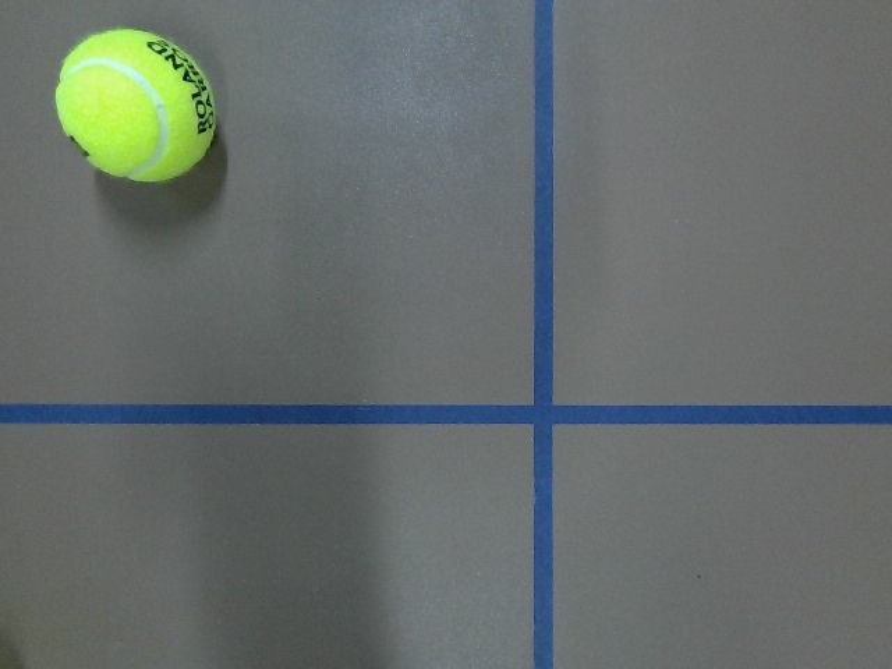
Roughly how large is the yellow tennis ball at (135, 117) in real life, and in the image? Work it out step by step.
Physical span ≈ 6.5 cm
Opposite edges: (135, 31), (135, 179)
Span in pixels = 179 - 31 = 148 px
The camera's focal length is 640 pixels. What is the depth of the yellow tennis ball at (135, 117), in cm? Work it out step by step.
Depth = focal length * physical span / span in pixels = 640 * 6.5 / 148 = 28.1 cm
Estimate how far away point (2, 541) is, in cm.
32.8
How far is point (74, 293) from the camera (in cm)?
33.5
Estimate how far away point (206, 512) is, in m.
0.33
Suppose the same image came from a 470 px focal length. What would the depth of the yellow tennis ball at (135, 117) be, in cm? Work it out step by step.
Depth = focal length * physical span / span in pixels = 470 * 6.5 / 148 = 20.6 cm
